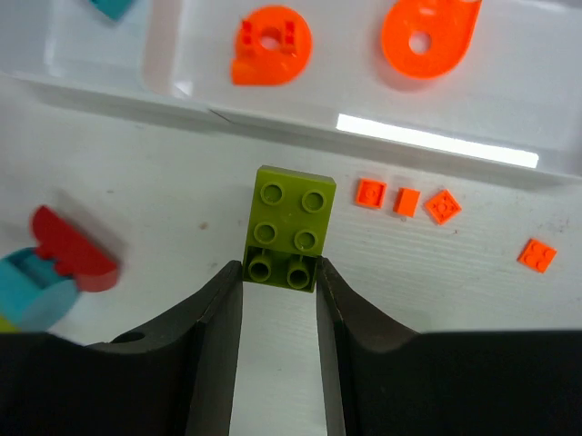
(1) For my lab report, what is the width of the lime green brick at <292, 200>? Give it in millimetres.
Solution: 30 mm.
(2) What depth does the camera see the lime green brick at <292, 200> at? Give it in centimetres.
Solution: 13.8 cm.
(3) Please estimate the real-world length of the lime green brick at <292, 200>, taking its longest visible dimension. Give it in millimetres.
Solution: 48 mm.
